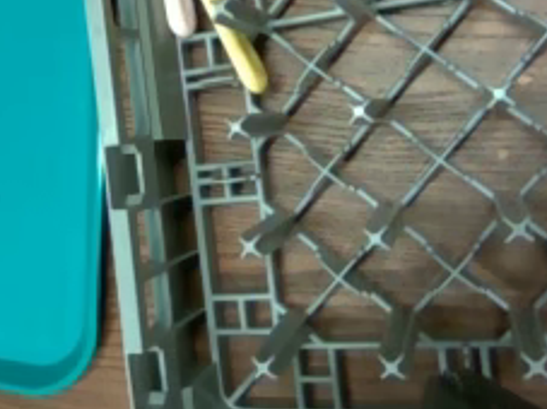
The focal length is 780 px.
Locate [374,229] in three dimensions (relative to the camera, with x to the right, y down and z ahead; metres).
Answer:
(0.041, 0.010, 0.361)

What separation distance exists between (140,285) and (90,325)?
4.46 inches

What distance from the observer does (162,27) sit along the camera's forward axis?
0.406 m

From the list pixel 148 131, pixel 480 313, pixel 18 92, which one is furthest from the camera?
pixel 18 92

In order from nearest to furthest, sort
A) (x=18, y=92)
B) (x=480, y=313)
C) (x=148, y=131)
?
(x=148, y=131) → (x=480, y=313) → (x=18, y=92)

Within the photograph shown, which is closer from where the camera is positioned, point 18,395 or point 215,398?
point 215,398

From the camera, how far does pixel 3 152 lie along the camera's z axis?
0.471 metres

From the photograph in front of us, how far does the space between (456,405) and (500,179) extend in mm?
326

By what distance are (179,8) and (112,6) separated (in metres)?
0.044

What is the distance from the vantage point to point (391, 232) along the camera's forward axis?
365 mm

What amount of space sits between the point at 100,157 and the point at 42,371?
14.0 cm

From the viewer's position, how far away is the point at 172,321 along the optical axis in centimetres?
38.8

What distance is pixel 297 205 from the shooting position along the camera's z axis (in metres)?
0.425

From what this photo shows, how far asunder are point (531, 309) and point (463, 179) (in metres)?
0.066

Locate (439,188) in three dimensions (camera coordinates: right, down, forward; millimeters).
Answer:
(79, -9, 415)

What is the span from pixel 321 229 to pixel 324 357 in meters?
0.066

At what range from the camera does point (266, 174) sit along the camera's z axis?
0.431 m

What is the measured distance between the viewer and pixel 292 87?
422 millimetres

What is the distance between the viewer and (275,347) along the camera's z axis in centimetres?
39.9

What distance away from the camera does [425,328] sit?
16.53 inches

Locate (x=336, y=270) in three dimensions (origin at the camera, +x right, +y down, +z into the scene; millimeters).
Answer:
(29, 33, 424)

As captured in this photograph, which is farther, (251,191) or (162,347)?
(251,191)

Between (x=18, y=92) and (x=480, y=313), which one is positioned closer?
(x=480, y=313)
